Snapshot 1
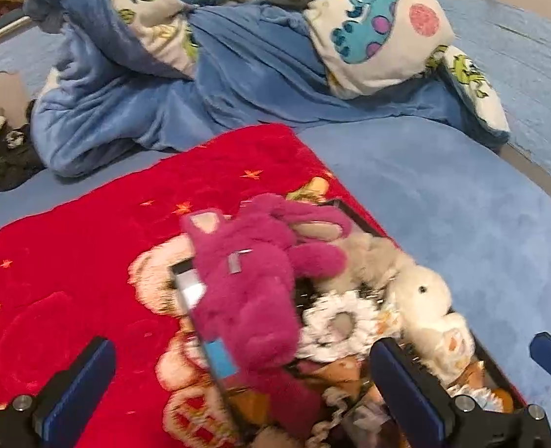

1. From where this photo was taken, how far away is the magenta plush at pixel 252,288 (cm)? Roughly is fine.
20 cm.
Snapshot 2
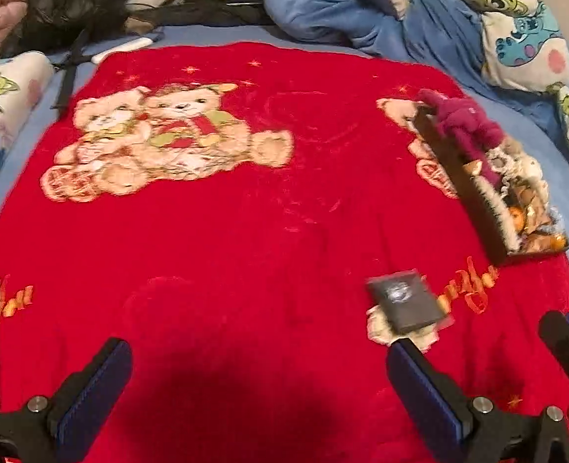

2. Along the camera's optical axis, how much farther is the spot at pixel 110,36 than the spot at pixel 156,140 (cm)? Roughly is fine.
27 cm.
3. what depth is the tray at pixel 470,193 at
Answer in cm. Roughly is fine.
38 cm.
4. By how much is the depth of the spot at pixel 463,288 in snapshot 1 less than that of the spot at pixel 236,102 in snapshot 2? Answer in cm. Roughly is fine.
17 cm.
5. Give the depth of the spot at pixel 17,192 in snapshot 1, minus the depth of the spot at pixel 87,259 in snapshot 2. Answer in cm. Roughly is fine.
29 cm.
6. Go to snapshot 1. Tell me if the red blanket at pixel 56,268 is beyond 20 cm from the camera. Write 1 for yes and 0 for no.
1
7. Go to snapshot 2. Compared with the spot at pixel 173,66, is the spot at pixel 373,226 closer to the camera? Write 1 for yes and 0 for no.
1
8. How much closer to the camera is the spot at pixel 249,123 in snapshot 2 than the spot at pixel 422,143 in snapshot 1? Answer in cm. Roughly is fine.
12 cm.
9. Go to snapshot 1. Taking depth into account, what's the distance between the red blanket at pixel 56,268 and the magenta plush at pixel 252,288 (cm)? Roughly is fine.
33 cm.
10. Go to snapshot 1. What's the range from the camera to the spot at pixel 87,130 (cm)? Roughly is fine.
50 cm.
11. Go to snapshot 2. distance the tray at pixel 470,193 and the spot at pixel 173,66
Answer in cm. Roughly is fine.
59 cm.
